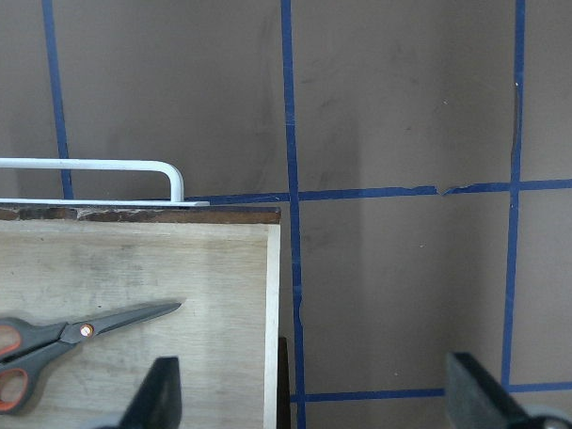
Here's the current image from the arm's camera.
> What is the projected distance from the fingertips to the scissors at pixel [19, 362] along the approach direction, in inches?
Around 7.3 in to go.
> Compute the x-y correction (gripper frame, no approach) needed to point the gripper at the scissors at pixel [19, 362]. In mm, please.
Shift 222 mm to the left and 88 mm down.
